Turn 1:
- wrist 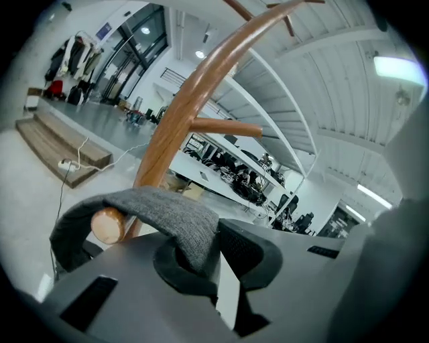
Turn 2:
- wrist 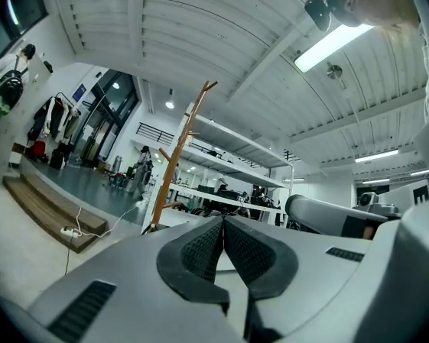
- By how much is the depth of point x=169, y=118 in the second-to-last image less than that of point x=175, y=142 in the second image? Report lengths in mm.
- 1039 mm
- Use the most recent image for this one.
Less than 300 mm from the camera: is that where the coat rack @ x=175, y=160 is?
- no
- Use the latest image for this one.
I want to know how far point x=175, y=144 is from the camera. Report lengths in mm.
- about 1132 mm
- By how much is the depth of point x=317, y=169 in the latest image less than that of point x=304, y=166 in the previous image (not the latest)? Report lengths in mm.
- 554 mm
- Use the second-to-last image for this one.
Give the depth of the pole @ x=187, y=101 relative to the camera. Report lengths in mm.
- about 83 mm
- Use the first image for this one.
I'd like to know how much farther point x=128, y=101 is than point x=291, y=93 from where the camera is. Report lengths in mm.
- about 2101 mm
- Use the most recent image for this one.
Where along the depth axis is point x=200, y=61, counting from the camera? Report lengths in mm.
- about 1332 mm
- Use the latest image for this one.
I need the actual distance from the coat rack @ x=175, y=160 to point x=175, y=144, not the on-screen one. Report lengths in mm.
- about 679 mm
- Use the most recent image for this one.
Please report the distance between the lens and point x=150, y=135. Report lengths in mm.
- about 6033 mm
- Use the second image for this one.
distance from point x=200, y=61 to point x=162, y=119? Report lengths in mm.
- about 5940 mm
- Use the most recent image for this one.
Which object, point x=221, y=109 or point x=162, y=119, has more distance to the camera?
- point x=162, y=119
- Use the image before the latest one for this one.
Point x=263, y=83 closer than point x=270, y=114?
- yes
